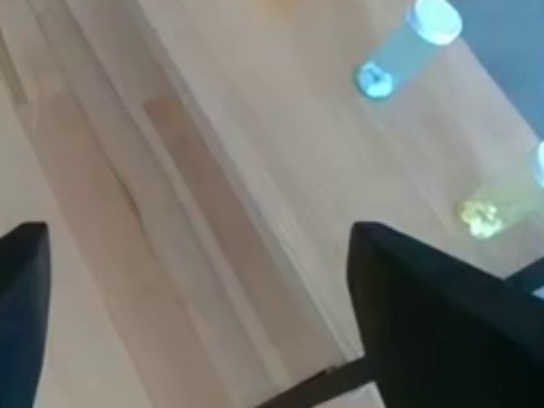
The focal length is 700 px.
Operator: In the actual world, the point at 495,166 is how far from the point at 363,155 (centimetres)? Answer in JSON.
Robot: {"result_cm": 8.6}
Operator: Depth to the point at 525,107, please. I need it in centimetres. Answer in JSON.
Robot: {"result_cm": 202.1}
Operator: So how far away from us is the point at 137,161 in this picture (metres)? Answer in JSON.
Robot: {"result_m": 0.499}
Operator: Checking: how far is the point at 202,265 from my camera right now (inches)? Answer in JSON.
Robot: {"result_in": 19.2}
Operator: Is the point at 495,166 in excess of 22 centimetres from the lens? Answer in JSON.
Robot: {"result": true}
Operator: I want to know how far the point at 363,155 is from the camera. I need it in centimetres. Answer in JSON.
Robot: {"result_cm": 39.2}
